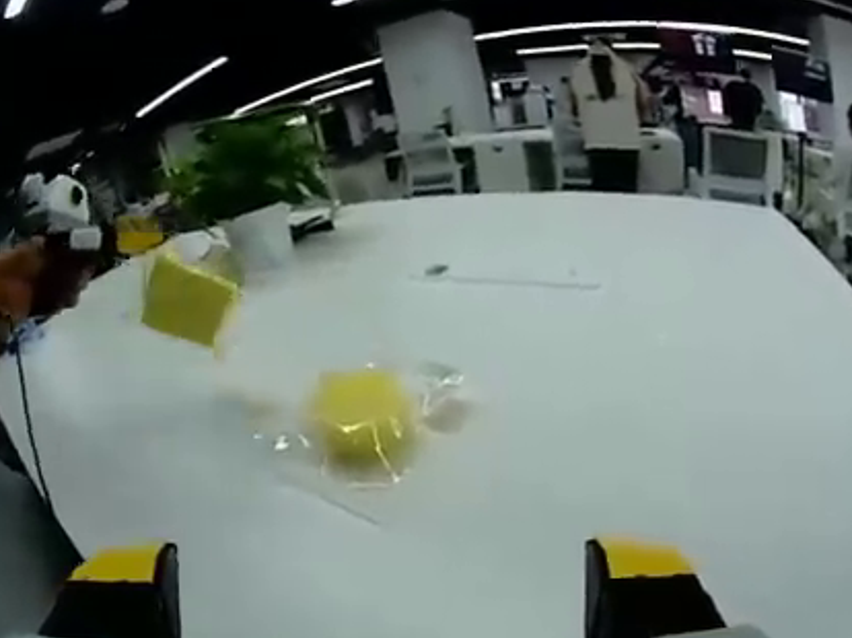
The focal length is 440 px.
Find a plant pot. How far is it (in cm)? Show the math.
Location: (264, 239)
Edges: (232, 252), (288, 230)
Size in pixels = √((288 - 232)² + (252 - 230)²) = 60 px
True size ≈ 12.8 cm
Depth = focal length · true size / size in pixels = 440 · 12.8 / 60 = 93.9 cm
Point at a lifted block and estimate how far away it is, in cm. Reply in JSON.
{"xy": [188, 297], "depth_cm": 36.0}
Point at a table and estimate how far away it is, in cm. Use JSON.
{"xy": [706, 406], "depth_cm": 28.2}
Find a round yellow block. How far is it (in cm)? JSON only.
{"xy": [363, 418], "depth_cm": 32.3}
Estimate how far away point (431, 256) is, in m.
0.725
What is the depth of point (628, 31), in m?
3.936
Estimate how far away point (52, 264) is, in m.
0.341
